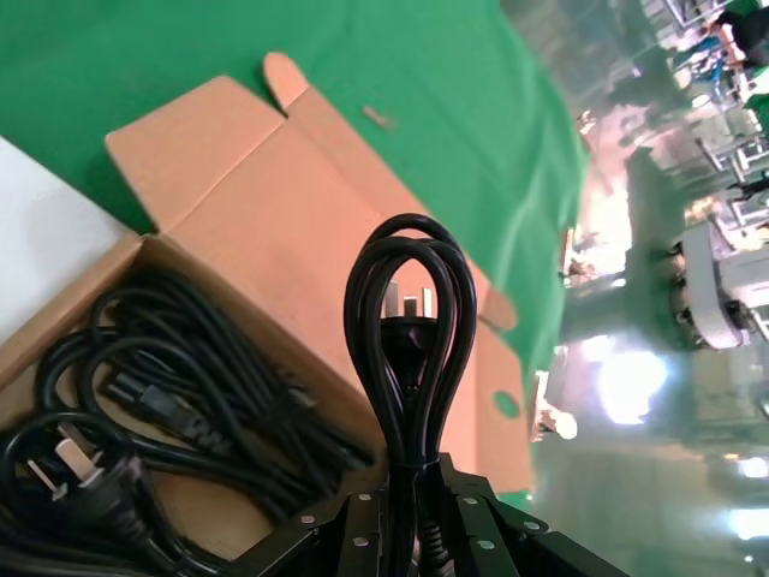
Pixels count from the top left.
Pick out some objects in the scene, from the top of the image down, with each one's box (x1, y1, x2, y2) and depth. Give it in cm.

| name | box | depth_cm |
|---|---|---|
| brown cardboard box | [0, 54, 530, 555] | 27.4 |
| white board | [0, 138, 126, 344] | 22.5 |

